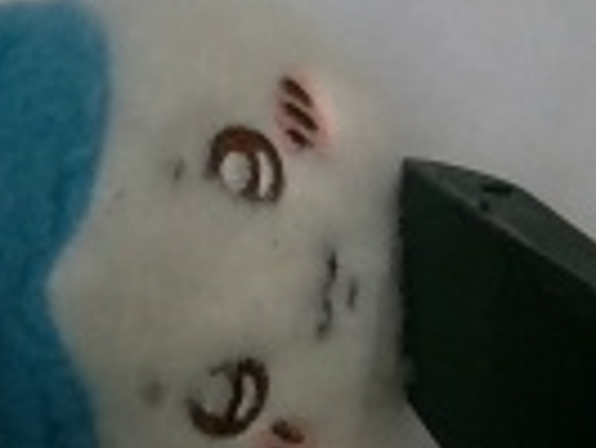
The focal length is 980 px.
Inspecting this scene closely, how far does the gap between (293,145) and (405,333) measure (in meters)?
0.023

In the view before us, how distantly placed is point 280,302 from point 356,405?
1.4 cm

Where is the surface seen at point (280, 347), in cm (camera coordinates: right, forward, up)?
(-0.2, 8.3, -1.0)

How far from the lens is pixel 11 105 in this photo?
77 millimetres

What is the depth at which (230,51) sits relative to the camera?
0.084 meters

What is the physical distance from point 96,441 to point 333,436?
22mm

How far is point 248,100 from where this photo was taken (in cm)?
8.3

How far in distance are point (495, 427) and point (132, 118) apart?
0.039 m

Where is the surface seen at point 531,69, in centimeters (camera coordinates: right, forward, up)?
(2.8, 12.9, 1.9)

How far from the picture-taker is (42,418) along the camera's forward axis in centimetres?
7.5

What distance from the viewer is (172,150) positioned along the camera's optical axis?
78 millimetres

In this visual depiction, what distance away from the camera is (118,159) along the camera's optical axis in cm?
7.6

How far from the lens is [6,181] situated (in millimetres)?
75

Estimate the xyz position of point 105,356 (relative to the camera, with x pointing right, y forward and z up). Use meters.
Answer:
(-0.015, 0.075, -0.010)

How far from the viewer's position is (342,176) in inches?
3.46

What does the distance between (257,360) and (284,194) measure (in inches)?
0.55

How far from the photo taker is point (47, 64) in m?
0.078
